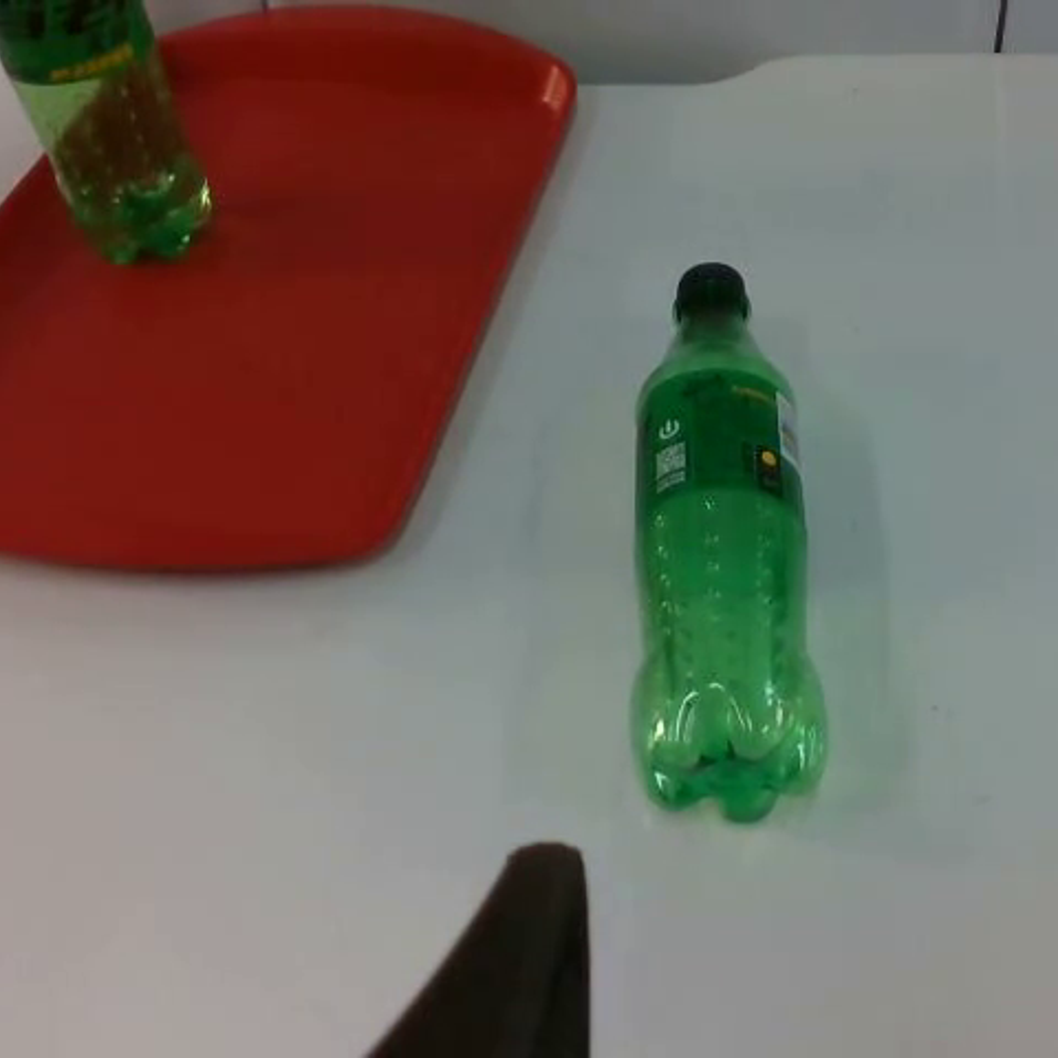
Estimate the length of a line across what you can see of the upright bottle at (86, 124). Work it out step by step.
True size ≈ 5.9 cm
Edges: (41, 143), (168, 92)
Size in the image = √((168 − 41)² + (143 − 92)²) = 137 px
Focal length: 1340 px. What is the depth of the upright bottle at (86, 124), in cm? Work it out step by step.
Depth = focal length × true size / size in the image = 1340 × 5.9 / 137 = 57.7 cm
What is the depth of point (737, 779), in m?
0.421
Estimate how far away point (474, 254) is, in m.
0.633
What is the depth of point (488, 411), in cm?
56.8
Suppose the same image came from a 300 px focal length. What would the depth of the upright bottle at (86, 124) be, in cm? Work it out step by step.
Depth = focal length × true size / size in the image = 300 × 5.9 / 137 = 12.9 cm
